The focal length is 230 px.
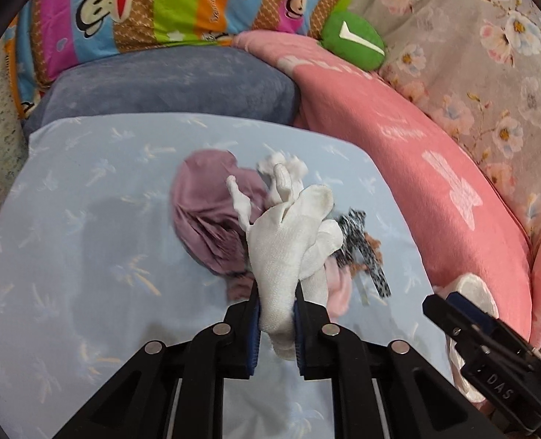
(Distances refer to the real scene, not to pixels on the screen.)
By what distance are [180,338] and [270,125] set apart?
13.90 inches

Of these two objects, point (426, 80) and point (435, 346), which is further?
point (426, 80)

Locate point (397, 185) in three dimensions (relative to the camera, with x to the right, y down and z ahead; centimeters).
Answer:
(27.3, -7.6, 43.2)

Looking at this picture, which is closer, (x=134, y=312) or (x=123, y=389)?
(x=123, y=389)

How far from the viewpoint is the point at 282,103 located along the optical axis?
2.021ft

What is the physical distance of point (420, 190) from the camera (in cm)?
39.1

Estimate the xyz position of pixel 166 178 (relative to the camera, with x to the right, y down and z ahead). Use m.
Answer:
(-0.127, -0.050, 0.253)

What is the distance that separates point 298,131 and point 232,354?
393mm

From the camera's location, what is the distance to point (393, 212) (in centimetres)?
34.6

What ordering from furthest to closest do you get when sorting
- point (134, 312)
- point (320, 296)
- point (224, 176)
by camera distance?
point (224, 176) > point (134, 312) > point (320, 296)

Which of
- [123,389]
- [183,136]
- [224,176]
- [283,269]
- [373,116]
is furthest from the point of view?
[373,116]

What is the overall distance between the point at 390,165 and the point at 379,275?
1.042 ft

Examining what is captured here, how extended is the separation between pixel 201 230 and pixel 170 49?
75.7 cm

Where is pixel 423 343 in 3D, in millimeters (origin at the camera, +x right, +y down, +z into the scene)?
(201, 163, 214)

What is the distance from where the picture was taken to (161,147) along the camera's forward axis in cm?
28.1

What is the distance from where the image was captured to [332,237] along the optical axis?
0.15 meters

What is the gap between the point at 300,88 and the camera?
593mm

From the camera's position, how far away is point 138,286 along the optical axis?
0.18 meters

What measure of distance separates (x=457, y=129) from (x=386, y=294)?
3.306 ft

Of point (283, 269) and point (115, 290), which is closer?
point (283, 269)

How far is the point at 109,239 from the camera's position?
0.624ft

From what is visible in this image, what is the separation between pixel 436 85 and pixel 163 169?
1.13m

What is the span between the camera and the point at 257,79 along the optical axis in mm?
538
